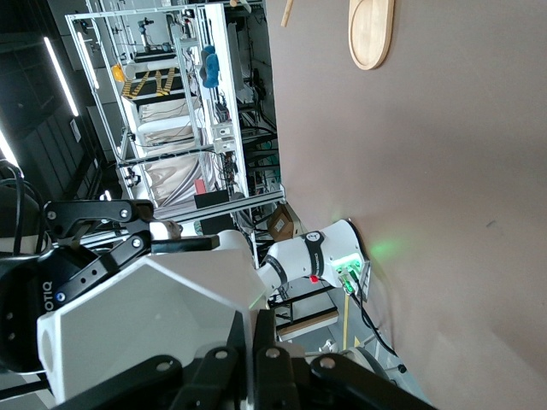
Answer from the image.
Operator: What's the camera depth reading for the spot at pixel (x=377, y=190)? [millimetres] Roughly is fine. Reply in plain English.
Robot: Estimated at 814 mm.
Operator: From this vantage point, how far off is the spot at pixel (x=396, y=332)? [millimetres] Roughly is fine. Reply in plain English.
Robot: The spot at pixel (x=396, y=332) sits about 893 mm away.
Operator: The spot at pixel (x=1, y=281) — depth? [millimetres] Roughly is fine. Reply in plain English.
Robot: Somewhere near 228 mm.
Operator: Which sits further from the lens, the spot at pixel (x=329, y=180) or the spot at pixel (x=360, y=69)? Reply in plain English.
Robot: The spot at pixel (x=329, y=180) is more distant.
